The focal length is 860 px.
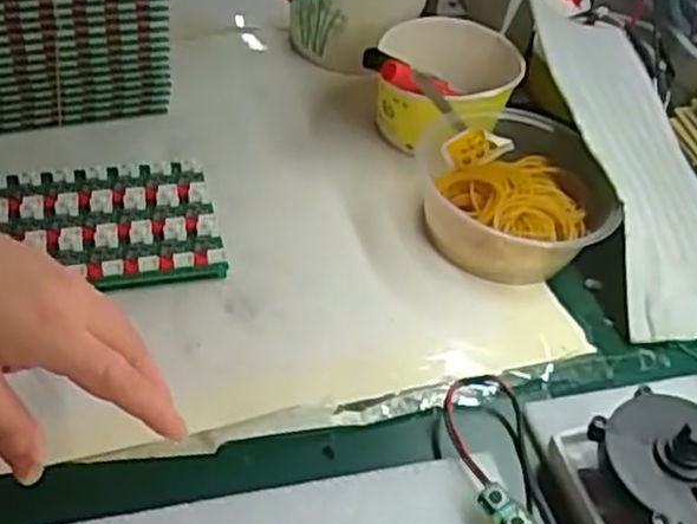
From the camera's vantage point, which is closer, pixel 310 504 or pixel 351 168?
pixel 310 504

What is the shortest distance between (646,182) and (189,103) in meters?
0.356

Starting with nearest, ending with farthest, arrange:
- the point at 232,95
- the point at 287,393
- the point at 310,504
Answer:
the point at 310,504, the point at 287,393, the point at 232,95

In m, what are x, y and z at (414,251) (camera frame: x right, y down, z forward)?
(0.045, -0.008, 0.601)

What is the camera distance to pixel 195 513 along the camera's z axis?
1.427 ft

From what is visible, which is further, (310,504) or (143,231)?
(143,231)

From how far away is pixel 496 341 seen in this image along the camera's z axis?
0.544 metres

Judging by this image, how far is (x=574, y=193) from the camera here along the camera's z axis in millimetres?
630

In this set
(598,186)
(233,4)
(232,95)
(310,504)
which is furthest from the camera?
(233,4)

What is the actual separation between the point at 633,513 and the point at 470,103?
0.310 metres

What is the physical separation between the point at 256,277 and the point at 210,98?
0.203m

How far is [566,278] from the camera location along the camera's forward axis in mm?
603

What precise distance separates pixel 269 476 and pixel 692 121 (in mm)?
505

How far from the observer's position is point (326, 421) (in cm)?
49.9

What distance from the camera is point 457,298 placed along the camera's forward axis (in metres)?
0.572

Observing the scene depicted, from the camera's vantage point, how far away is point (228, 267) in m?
0.556

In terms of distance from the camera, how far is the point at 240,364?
1.691 ft

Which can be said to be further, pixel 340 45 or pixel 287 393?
pixel 340 45

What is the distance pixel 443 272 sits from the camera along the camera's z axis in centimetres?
59.0

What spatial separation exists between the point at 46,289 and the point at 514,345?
300 millimetres

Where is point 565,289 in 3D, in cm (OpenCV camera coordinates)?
(15.0, 1.9, 60.2)

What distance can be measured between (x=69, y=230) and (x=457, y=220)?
252 millimetres

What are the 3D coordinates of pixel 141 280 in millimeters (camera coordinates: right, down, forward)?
(-130, 12, 537)
